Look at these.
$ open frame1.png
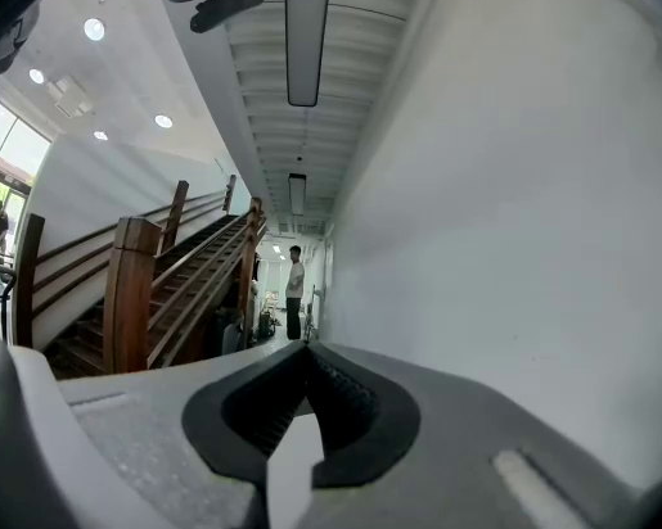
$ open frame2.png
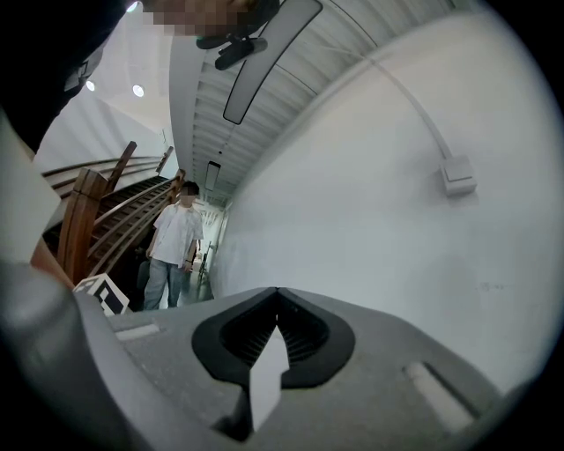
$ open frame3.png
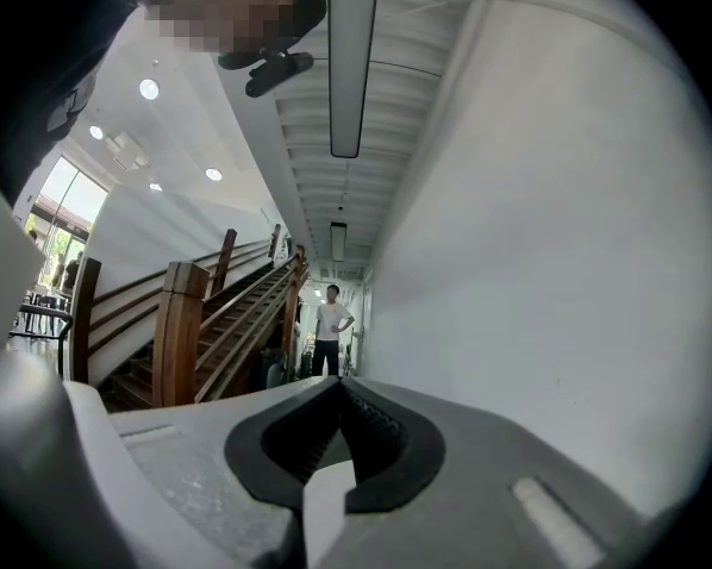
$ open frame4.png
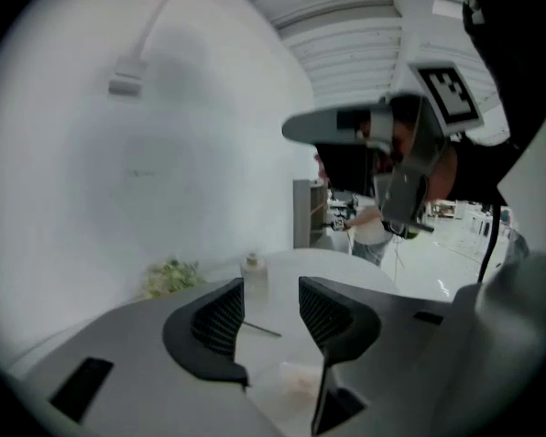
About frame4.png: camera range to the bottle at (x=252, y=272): 1 ft
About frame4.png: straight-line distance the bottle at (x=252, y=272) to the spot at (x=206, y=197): 1 ft
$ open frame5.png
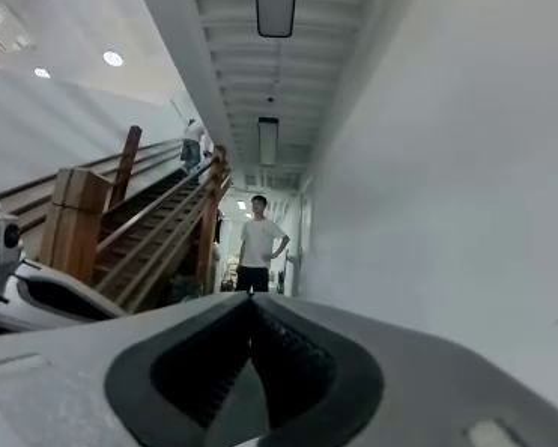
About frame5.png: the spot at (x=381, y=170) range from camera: 4 ft
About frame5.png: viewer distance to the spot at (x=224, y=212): 13 ft
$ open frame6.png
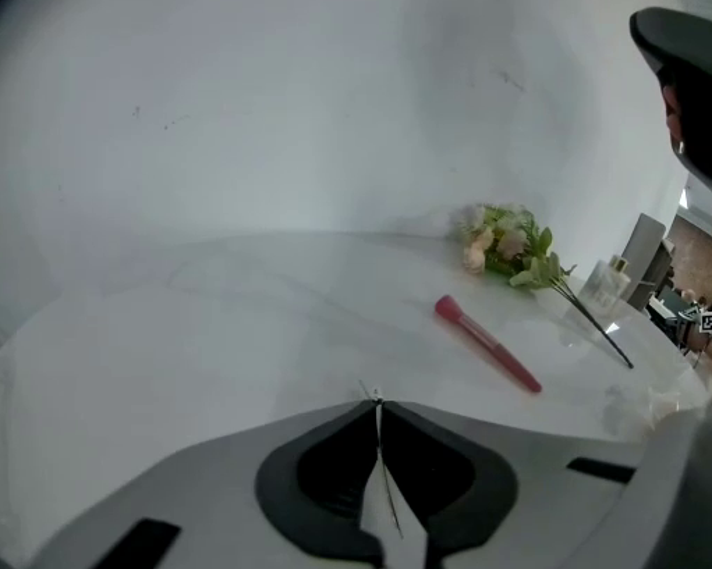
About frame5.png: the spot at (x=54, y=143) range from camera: 6 ft
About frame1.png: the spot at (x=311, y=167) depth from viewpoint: 8 ft
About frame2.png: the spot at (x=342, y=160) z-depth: 2 ft
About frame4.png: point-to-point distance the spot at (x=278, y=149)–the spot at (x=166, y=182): 2 ft
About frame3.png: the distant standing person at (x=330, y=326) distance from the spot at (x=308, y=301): 4 ft
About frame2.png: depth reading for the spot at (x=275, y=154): 5 ft
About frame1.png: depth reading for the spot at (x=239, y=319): 7 ft
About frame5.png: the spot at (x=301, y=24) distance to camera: 4 ft
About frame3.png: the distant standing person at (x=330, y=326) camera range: 9 ft
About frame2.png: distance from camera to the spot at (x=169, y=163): 12 ft
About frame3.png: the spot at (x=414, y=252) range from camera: 4 ft
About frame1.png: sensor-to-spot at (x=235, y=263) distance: 9 ft
